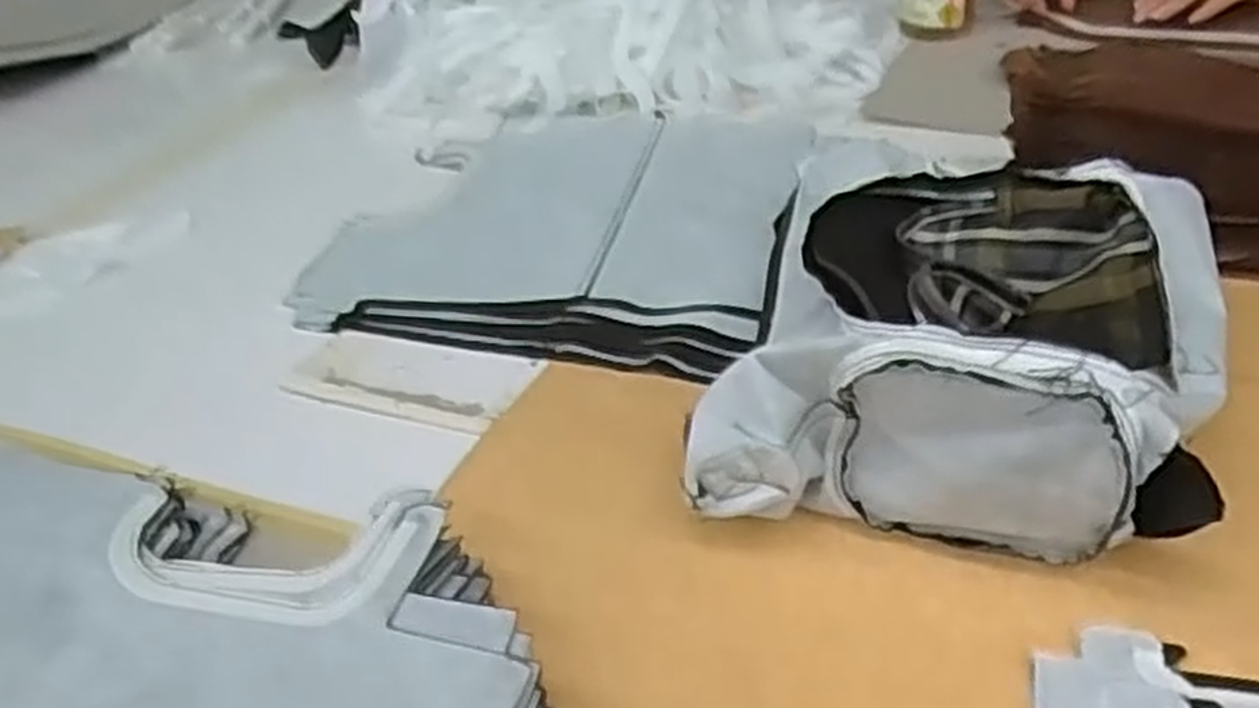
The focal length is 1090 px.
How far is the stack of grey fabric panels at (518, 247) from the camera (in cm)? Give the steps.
Edges: (301, 273), (768, 336)
True size ≈ 32.5 cm
Apparent size = sqrt((768 - 301)^2 + (336 - 273)^2) = 471 px
Depth = focal length * true size / apparent size = 1090 * 32.5 / 471 = 75.2 cm
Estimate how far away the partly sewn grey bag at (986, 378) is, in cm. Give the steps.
Edges: (700, 398), (1226, 398)
True size ≈ 25.2 cm
Apparent size = 1226 - 700 = 526 px
Depth = focal length * true size / apparent size = 1090 * 25.2 / 526 = 52.2 cm
